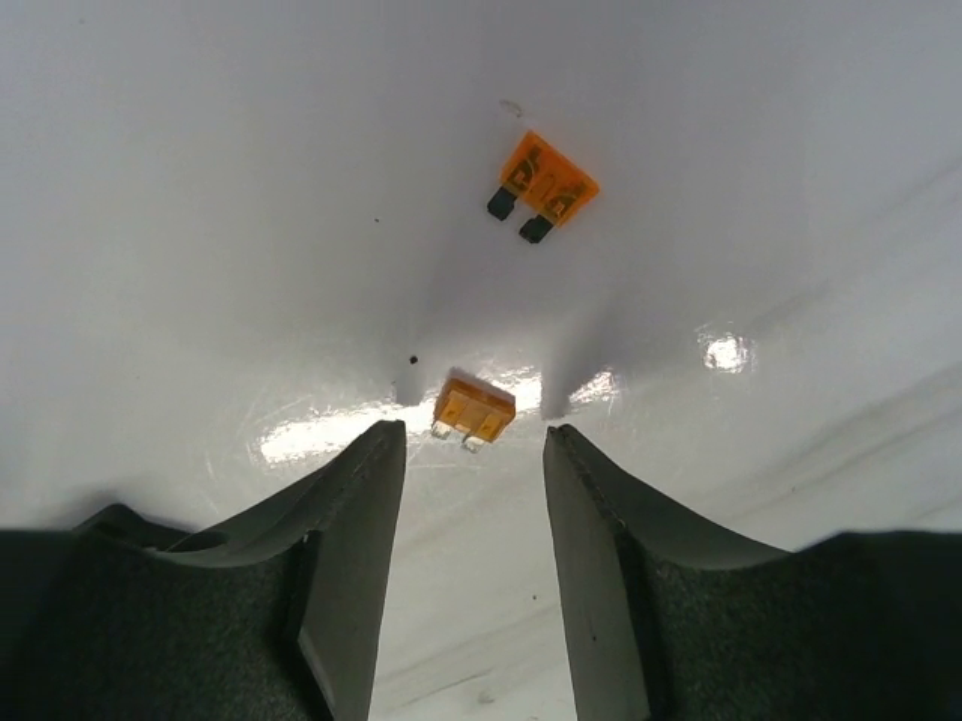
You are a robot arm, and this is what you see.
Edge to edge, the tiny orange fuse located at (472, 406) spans twenty millimetres.
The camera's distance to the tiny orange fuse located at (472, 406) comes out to one hundred fifty-three millimetres.
